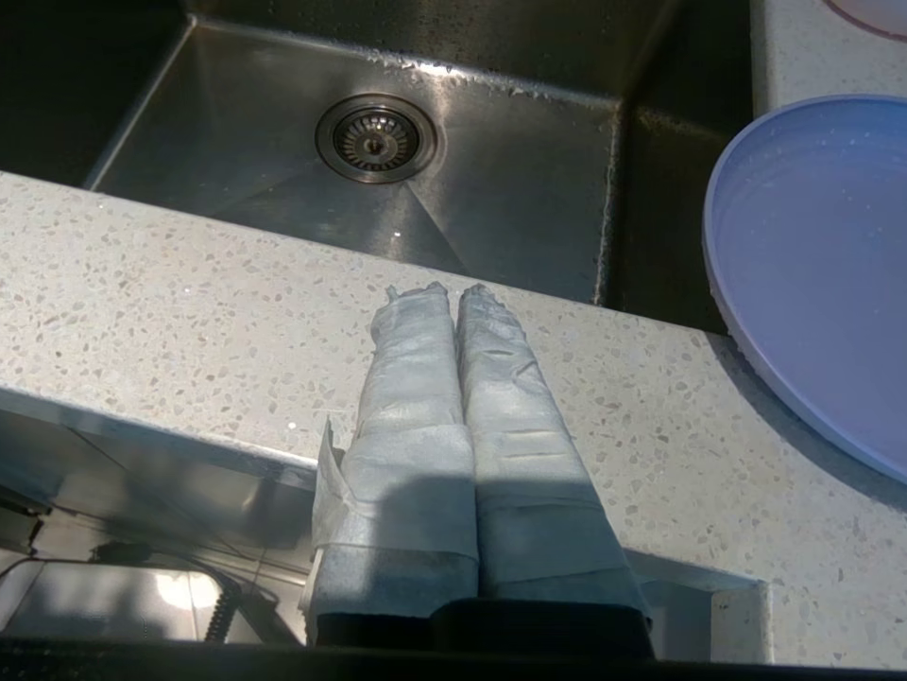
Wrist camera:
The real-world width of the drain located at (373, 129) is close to 0.123 m.
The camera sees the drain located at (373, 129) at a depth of 0.640 m.
